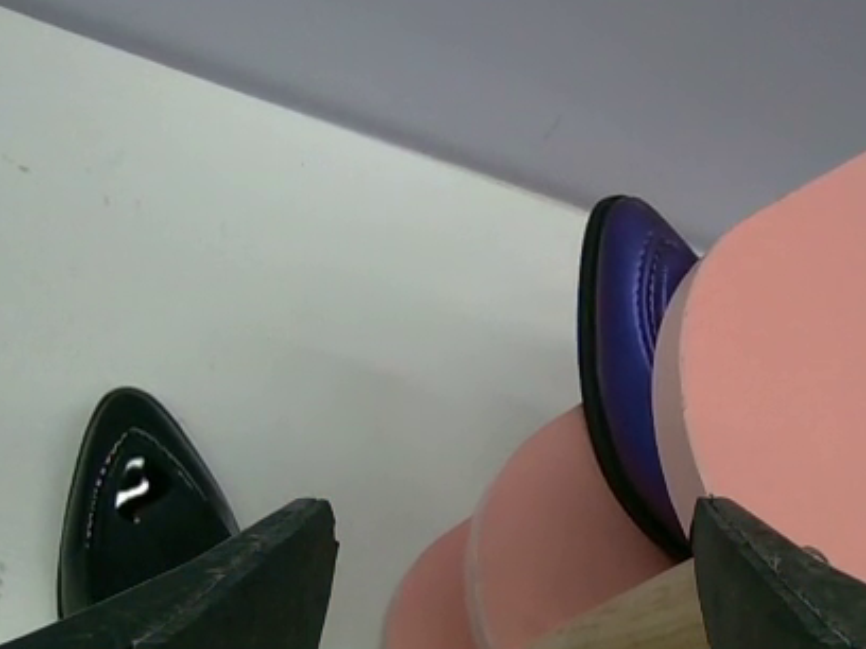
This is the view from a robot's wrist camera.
My fingers vs the black loafer at pixel 149,510: how far apart, left to right?
A. 20.9 cm to the right
B. 20.9 cm to the left
B
Approach-axis distance from fingertips to the black loafer at pixel 149,510, please.
A. 46.5 cm
B. 9.8 cm
C. 16.5 cm
D. 27.7 cm
C
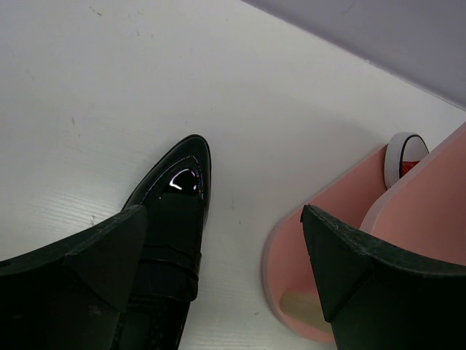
My fingers vs the black loafer at pixel 173,192: how far apart, left to right?
A. 5.8 cm to the left
B. 5.8 cm to the right
A
Approach-axis distance from fingertips to the black loafer at pixel 173,192, please.
A. 40.8 cm
B. 19.6 cm
C. 4.5 cm
D. 9.4 cm
D
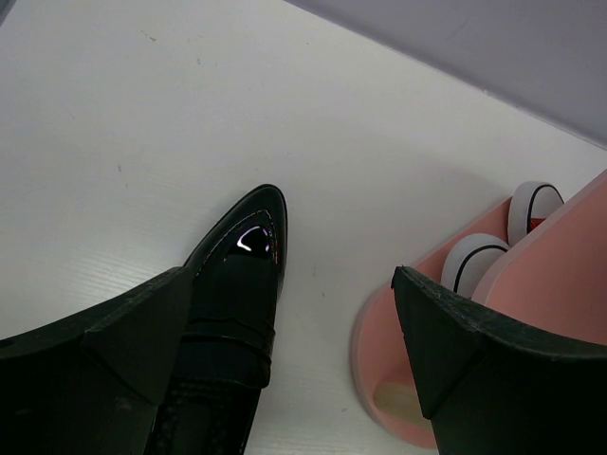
My fingers vs the black loafer at pixel 220,378: how far apart, left to right?
A. 5.4 cm to the left
B. 5.4 cm to the right
A
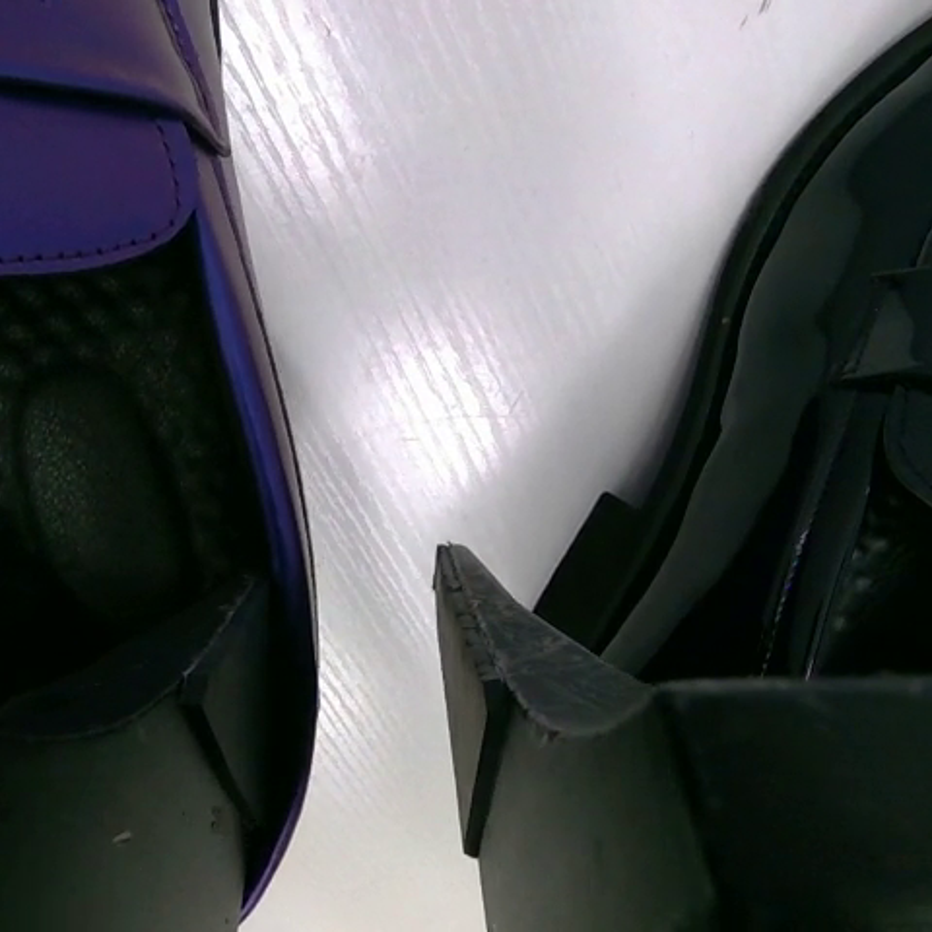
My fingers vs the loafer at pixel 818,532: how far apart, left to right?
A. 9.9 cm to the right
B. 9.9 cm to the left
A
